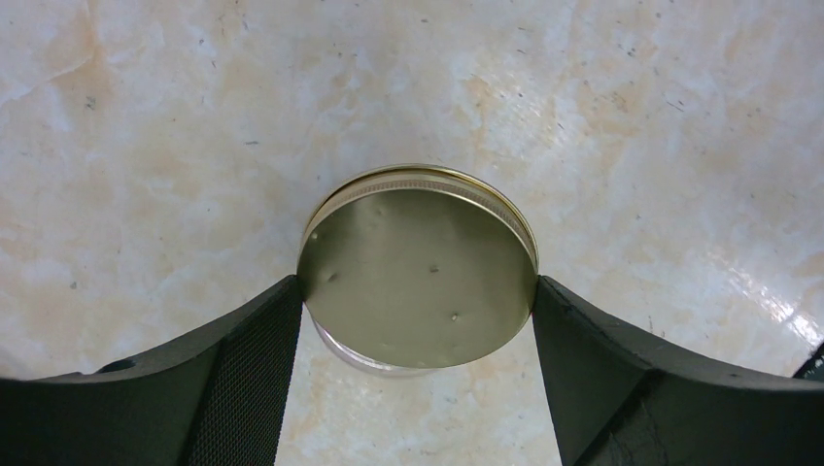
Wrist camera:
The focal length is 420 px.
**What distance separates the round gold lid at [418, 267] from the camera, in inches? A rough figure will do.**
5 in or so.

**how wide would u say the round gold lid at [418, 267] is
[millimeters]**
Roughly 78 mm.

